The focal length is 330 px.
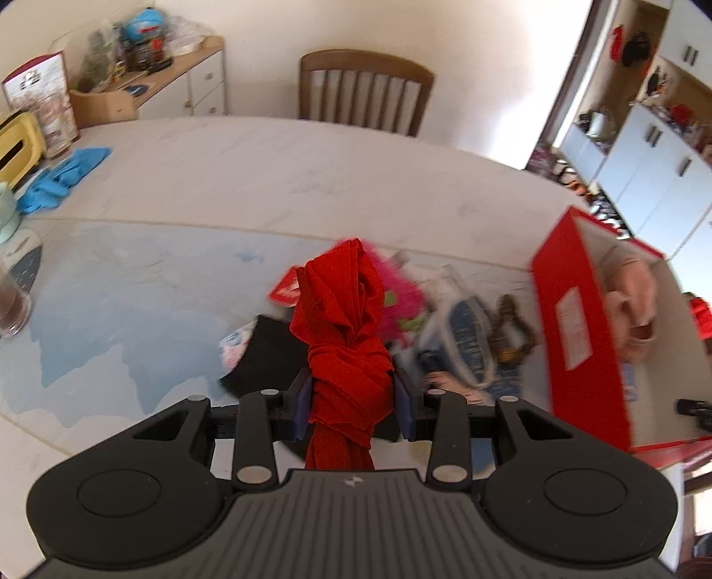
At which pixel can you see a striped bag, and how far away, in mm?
(467, 339), 322 mm

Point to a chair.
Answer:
(365,89)

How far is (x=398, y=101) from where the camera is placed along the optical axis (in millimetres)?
1007

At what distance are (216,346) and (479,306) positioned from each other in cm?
27.2

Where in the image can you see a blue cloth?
(62, 178)

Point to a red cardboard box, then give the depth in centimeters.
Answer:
(579,321), 27.1 centimeters

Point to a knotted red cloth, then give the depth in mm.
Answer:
(345, 325), 146 mm

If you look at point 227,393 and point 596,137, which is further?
point 596,137

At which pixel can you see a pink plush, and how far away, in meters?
(401, 294), 0.249 meters

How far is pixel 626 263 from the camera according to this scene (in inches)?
12.46

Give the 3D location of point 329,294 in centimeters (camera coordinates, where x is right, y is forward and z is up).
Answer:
(-1.0, 15.1, 0.2)

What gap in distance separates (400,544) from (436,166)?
21.61 inches

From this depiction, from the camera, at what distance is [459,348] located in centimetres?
31.4

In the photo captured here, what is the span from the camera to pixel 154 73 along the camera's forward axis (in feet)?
2.157

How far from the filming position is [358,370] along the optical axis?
0.133 meters

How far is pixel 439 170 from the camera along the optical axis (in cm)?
50.1

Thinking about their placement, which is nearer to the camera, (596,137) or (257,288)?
(257,288)

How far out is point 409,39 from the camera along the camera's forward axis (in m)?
0.881

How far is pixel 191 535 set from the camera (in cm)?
4.0

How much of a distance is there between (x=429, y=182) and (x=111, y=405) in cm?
49.2

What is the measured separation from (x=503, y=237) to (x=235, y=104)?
1.136 meters

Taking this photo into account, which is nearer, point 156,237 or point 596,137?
point 156,237

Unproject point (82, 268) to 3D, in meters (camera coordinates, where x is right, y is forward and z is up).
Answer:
(-0.325, 0.305, 0.037)
